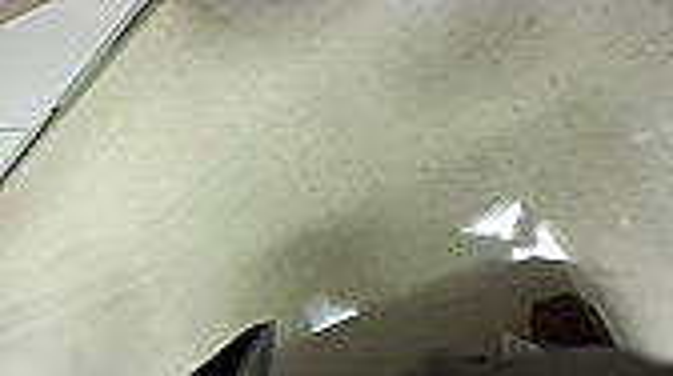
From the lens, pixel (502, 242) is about 55.1 cm away.
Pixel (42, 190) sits 100.6 cm from the camera.
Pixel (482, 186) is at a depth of 55.6 cm.
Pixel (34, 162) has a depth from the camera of 100.5 cm.
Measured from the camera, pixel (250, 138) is 72.6 cm away.
